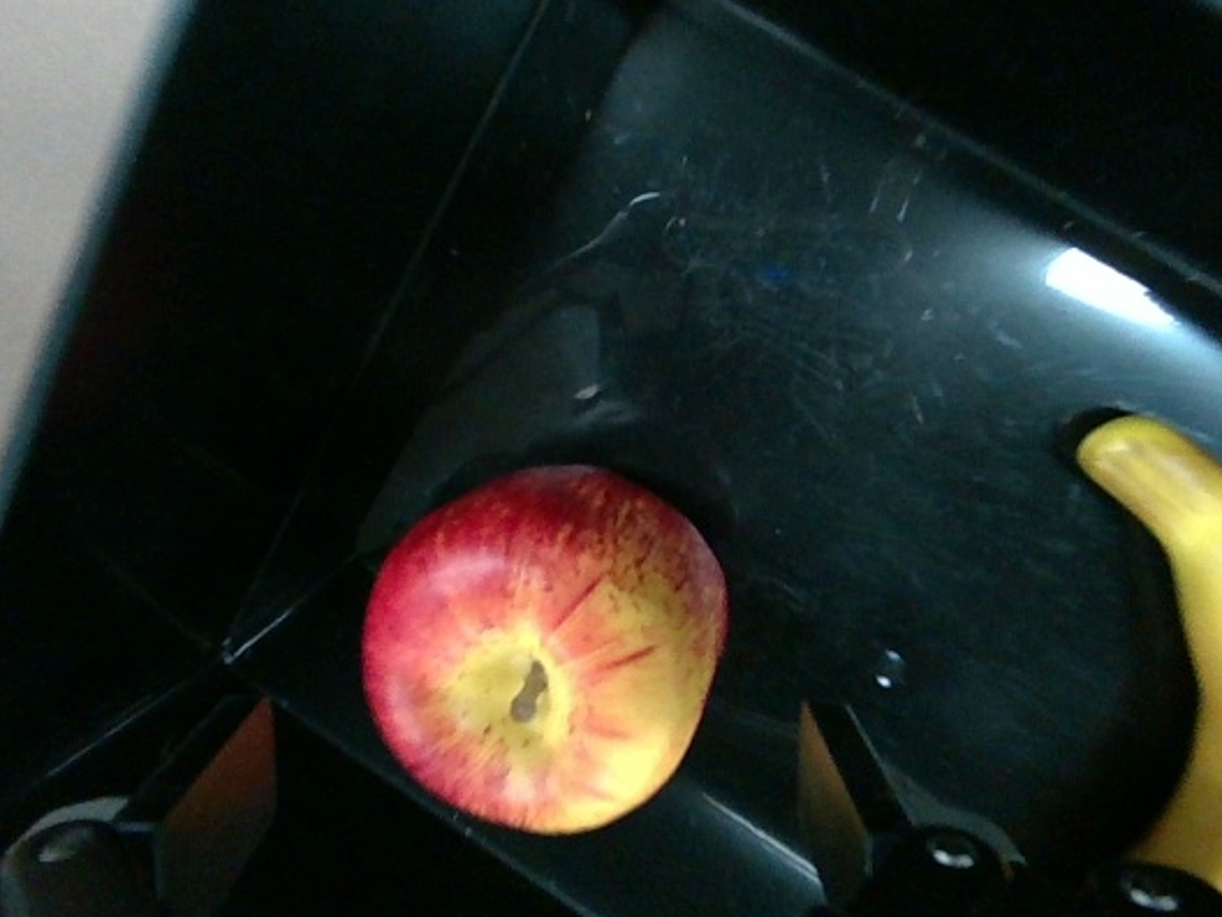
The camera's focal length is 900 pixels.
The physical width of the apple comes out to 6.6 centimeters.
